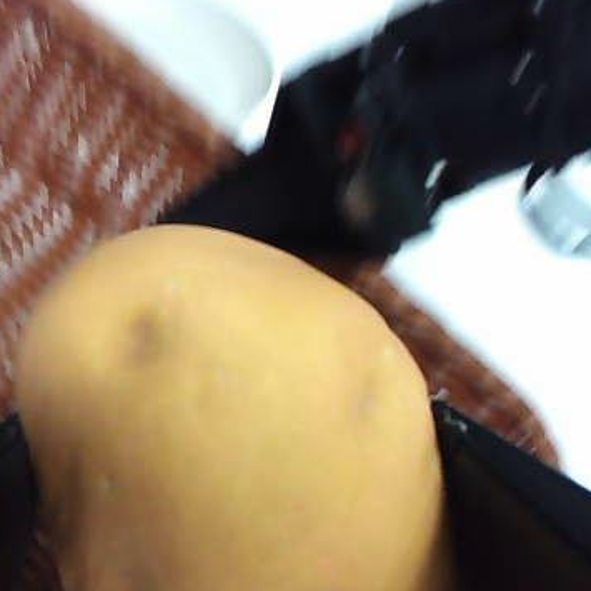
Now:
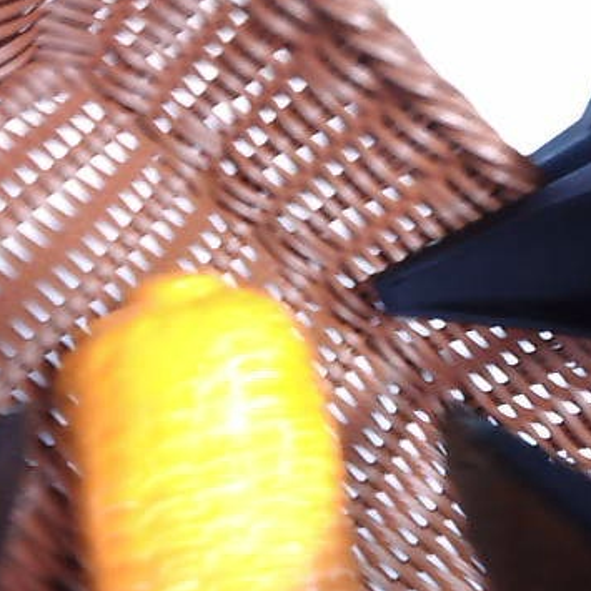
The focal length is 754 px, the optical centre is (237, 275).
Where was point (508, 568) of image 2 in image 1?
on the gripper
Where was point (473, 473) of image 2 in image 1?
on the gripper
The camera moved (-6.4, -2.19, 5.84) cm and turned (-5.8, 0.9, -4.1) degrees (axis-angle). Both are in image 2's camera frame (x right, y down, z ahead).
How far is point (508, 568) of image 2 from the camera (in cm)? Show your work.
Same point in image 1: it moves with the camera, so can't triangulate
Depth ≈ 10.7 cm
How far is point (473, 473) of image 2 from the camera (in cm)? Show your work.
Same point in image 1: it moves with the camera, so can't triangulate
Depth ≈ 11.6 cm
